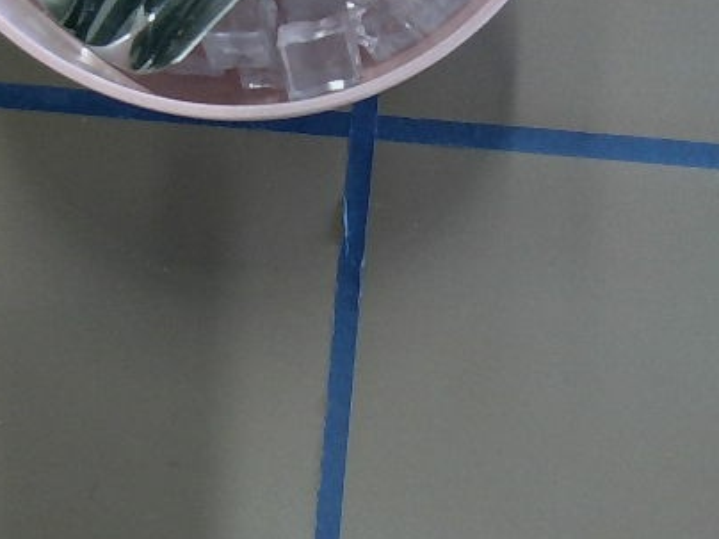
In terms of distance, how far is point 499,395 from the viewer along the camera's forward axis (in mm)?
327

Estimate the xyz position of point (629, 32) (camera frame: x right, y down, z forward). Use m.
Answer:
(0.106, -0.093, 0.332)

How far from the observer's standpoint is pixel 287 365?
323 millimetres

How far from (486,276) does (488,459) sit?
0.238 ft

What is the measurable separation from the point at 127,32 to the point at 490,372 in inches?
7.23

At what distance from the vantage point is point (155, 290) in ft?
1.052

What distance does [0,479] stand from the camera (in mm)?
317

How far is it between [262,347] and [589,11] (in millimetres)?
185

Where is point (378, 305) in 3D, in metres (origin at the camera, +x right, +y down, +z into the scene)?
(0.007, 0.014, 0.325)

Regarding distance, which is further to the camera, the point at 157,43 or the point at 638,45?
the point at 638,45

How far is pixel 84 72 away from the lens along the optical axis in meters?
0.232

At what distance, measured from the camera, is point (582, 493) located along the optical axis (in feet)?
1.081

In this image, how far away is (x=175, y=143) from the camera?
1.056 ft

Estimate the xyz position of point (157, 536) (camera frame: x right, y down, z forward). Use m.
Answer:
(-0.080, 0.106, 0.320)

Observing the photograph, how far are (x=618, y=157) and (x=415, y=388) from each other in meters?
0.121

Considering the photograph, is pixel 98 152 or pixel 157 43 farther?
pixel 98 152

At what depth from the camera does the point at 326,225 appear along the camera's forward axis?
324 mm

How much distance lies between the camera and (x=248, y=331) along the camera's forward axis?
12.69 inches

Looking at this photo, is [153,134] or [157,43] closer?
[157,43]

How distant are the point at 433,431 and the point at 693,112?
16.3 centimetres

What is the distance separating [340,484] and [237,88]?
0.518 feet
